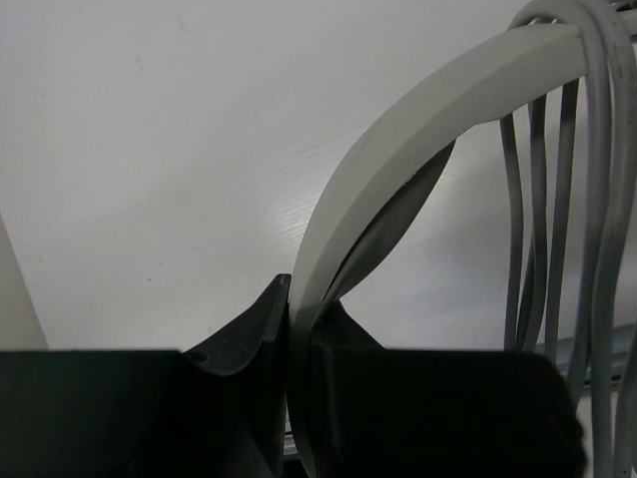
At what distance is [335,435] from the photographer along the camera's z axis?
0.098 ft

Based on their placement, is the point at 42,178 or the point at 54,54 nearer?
the point at 54,54

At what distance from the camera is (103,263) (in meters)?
0.460

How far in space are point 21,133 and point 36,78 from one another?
72 mm

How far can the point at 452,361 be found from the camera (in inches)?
1.31

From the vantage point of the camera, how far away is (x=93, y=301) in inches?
18.63

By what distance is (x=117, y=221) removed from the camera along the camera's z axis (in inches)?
17.44

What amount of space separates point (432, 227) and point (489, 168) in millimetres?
61

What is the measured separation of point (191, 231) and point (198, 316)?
0.090 meters

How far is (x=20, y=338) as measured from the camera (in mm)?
493

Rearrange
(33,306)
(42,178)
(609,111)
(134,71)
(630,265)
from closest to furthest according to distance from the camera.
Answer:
(609,111) → (630,265) → (134,71) → (42,178) → (33,306)

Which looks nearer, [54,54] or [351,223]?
[351,223]

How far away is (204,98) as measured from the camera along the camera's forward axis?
14.99 inches

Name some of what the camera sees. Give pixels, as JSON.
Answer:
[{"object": "thin pale cable", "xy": [560, 198]}]

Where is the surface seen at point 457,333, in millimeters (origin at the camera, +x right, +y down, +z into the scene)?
(113, 77, 319)

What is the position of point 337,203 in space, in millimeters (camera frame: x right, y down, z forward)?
(4, -8, 94)

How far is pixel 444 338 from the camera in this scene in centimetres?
32.3

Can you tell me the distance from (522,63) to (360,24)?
28.2 cm
